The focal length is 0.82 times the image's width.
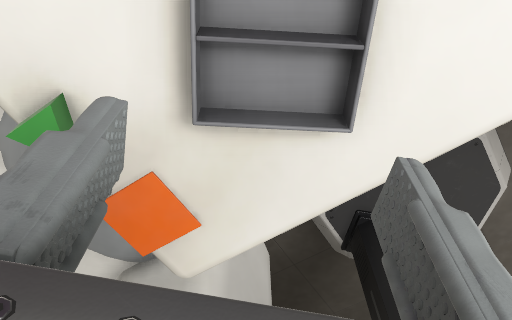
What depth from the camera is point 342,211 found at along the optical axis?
104.4cm

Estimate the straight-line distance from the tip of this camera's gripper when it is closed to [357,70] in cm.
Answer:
12.4

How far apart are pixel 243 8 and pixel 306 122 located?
0.257 feet

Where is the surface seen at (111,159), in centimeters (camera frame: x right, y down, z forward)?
(-4.5, 0.0, 13.3)

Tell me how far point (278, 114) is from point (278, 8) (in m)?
0.065

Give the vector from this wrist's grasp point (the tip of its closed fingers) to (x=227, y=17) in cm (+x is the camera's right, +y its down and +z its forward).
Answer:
(-1.7, -8.4, 9.5)

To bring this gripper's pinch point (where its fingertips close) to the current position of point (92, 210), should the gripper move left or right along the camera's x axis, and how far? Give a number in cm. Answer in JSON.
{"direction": "left", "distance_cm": 4.8}

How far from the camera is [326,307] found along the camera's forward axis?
1.591 m

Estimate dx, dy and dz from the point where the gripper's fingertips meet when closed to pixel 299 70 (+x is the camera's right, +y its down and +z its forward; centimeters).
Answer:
(2.7, -5.7, 11.2)

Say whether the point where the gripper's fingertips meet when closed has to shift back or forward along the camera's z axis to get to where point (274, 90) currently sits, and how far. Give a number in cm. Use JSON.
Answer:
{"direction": "forward", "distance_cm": 11.8}

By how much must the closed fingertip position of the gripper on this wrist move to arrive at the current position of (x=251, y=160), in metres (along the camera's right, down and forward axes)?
(-0.004, 0.000, 0.148)

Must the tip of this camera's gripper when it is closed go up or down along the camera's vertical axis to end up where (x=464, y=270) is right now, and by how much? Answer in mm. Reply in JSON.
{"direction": "down", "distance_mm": 26}

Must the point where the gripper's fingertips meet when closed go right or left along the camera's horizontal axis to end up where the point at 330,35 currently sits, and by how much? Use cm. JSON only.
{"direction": "right", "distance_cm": 4.3}

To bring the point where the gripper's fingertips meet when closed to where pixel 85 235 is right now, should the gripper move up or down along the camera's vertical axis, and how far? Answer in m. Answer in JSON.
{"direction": "down", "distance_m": 0.020}

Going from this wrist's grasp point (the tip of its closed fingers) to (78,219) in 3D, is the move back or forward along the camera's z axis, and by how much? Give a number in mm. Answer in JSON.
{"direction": "back", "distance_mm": 41}

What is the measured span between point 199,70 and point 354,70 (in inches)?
3.72

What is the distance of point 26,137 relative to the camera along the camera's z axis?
0.881ft

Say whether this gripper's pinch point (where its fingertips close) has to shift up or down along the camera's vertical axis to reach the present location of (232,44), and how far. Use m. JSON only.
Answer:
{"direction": "up", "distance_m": 0.071}

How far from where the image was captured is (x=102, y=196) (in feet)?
0.428

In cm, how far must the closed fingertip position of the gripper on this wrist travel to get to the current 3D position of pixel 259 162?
14.9
